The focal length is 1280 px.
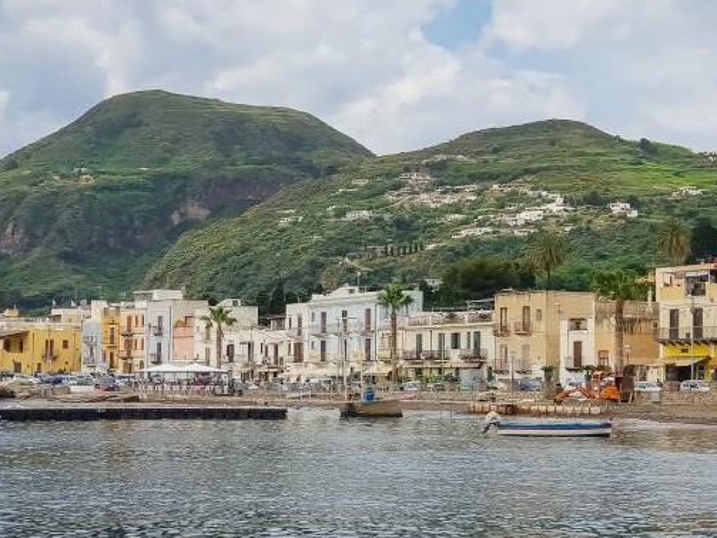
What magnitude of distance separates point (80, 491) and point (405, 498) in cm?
1081

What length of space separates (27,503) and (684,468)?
24627 millimetres

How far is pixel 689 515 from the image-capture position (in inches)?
1368

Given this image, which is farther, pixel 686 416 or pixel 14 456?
pixel 686 416

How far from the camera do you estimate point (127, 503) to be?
38.3 metres

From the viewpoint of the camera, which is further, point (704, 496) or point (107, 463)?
point (107, 463)

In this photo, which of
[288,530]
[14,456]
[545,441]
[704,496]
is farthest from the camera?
[545,441]

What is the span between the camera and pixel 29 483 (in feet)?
147

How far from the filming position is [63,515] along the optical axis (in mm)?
34977

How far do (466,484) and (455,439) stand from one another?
82.0 ft

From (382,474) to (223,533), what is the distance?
16568 millimetres

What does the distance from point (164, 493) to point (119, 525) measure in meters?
8.49

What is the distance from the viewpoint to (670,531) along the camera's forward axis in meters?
31.7

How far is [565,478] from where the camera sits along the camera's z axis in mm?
45763

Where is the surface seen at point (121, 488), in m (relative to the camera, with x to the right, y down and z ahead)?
(-7.93, 7.38, 42.79)

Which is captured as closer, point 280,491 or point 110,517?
point 110,517

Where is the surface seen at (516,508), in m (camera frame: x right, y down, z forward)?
(4.48, 6.81, 36.45)

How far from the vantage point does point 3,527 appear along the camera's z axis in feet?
107

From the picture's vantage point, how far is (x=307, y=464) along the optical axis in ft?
173

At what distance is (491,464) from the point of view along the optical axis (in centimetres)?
5200

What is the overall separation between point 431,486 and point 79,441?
104ft

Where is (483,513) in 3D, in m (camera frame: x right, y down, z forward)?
(3.47, 6.77, 35.55)

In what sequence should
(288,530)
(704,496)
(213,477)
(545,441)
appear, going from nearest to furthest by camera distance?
(288,530)
(704,496)
(213,477)
(545,441)
